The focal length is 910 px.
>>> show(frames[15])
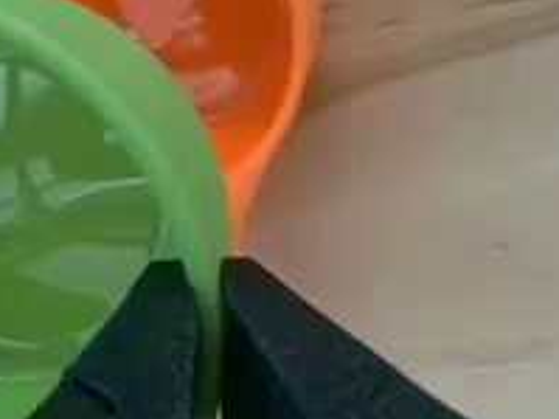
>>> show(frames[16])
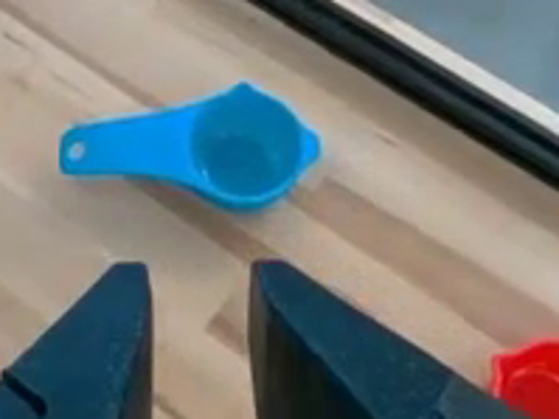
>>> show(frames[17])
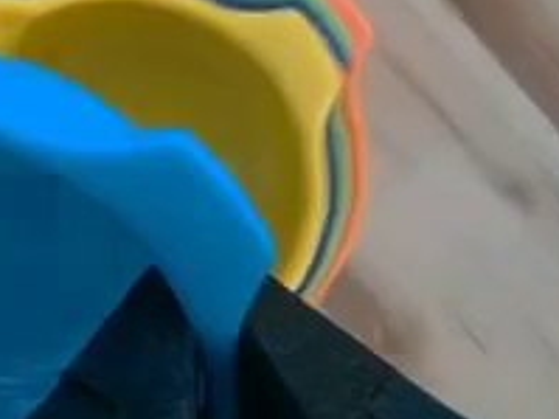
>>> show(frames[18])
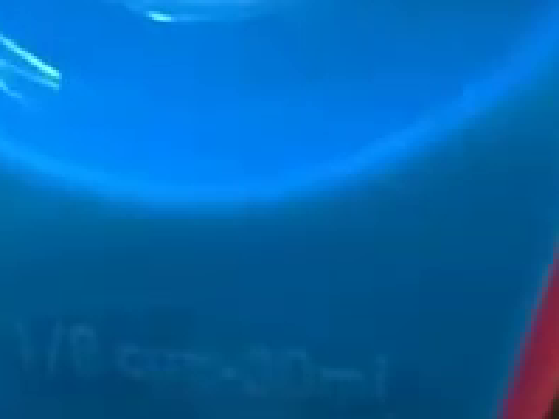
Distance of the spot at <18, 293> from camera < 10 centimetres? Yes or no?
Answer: Yes.
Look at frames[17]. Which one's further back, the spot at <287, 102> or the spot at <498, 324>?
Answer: The spot at <498, 324>.
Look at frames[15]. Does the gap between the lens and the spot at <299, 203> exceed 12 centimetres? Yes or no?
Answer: Yes.
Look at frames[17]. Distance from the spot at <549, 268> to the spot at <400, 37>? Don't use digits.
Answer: Seven centimetres.
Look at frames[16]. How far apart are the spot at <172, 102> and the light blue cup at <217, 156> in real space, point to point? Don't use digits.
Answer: Five centimetres.
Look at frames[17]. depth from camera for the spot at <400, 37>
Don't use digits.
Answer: Twenty-two centimetres.
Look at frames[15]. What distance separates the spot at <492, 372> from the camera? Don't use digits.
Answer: Twenty-seven centimetres.
